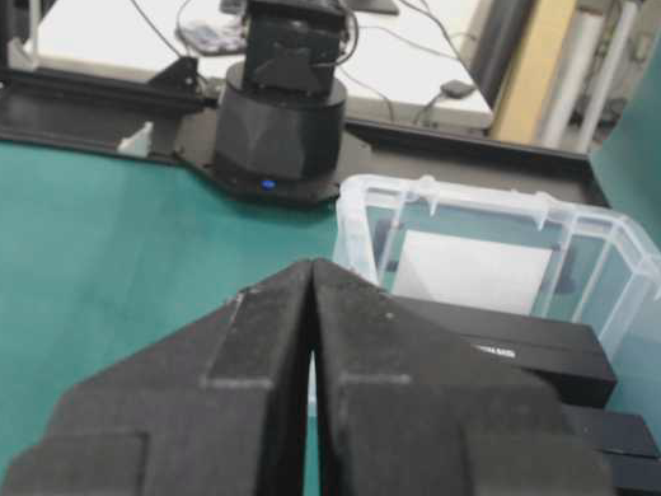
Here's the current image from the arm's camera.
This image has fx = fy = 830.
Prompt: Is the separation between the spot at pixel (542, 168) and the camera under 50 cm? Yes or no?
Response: no

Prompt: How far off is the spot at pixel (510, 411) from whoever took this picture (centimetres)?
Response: 8.8 cm

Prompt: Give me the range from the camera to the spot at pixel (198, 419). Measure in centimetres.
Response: 8.6 cm

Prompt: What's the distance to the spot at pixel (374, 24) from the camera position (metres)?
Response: 1.399 m

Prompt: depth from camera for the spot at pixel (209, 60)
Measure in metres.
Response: 1.094 m

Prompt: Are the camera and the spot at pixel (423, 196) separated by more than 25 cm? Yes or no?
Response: yes

